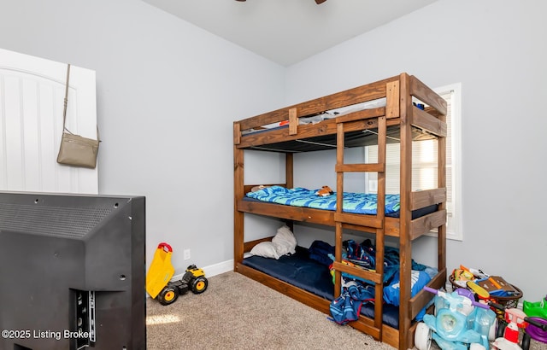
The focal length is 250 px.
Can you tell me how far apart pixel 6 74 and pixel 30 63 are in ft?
0.47

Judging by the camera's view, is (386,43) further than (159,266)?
Yes

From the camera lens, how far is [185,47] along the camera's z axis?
2.51 meters

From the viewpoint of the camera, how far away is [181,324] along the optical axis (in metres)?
1.80

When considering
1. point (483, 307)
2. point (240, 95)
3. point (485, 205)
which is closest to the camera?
point (483, 307)

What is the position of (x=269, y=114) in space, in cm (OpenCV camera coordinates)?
(-4, -59, 245)

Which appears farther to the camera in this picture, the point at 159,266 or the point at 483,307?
the point at 159,266

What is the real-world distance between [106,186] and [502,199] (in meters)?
3.16

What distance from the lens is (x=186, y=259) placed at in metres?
2.50

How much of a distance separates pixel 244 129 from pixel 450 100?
1967mm

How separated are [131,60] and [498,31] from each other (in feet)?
9.86

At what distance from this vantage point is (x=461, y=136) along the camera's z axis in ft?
7.00

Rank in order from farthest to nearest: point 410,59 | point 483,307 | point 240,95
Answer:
1. point 240,95
2. point 410,59
3. point 483,307

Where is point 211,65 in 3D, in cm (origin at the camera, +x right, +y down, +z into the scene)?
(-68, -120, 272)

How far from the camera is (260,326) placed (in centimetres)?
178

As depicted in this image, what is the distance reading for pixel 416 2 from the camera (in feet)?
7.34

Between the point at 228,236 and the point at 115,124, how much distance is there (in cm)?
160

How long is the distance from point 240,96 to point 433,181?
7.40 feet

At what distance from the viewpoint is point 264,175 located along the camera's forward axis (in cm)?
321

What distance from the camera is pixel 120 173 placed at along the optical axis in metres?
2.10

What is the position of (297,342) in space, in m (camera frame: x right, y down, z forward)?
(0.15, 1.09, 1.61)

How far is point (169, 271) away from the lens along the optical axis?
213cm

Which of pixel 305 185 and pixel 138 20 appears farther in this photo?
pixel 305 185
